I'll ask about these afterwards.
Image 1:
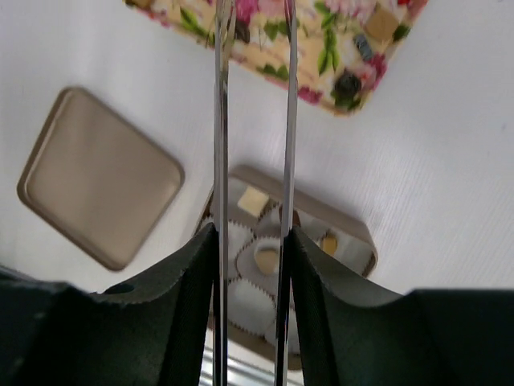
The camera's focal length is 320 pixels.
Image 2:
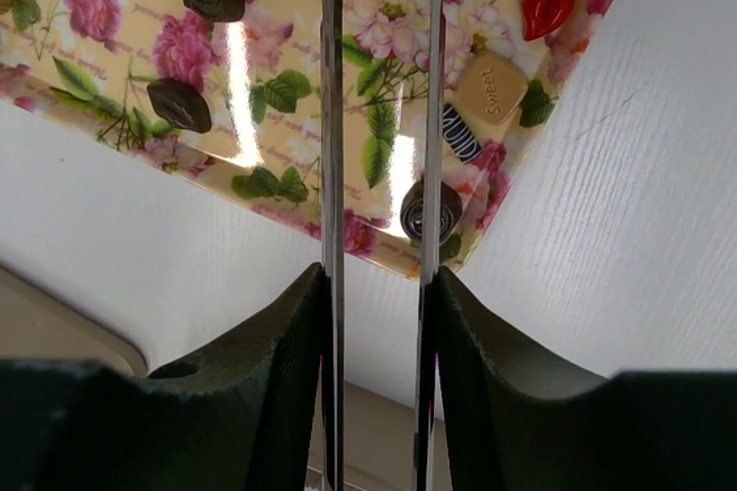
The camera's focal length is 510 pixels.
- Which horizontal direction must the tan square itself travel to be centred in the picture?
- Left.
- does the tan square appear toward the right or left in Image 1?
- Left.
